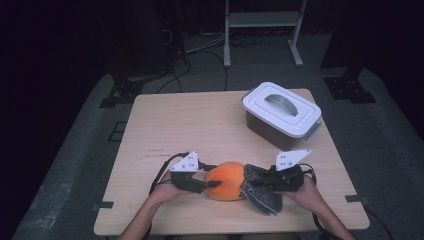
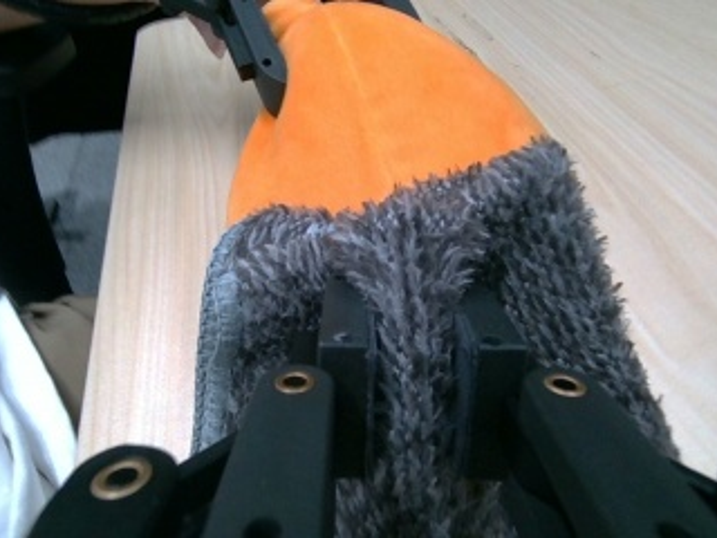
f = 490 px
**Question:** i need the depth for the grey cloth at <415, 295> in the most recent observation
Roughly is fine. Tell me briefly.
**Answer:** The camera is 0.08 metres from the grey cloth at <415, 295> in the most recent observation.

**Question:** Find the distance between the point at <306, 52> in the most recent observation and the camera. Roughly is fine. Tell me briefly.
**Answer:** Around 0.17 metres.

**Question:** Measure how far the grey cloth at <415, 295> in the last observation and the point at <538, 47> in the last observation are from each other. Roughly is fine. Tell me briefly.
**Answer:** The distance is about 0.36 metres.

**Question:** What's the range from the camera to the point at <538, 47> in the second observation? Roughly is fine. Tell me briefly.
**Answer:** 0.37 metres, roughly.

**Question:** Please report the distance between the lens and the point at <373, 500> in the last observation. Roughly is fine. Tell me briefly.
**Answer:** The point at <373, 500> in the last observation sits about 0.08 metres away.

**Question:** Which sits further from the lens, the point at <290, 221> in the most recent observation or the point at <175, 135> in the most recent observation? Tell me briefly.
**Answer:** The point at <175, 135> in the most recent observation.

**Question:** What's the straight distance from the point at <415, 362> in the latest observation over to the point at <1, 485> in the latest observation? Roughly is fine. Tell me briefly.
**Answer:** Roughly 0.26 metres.

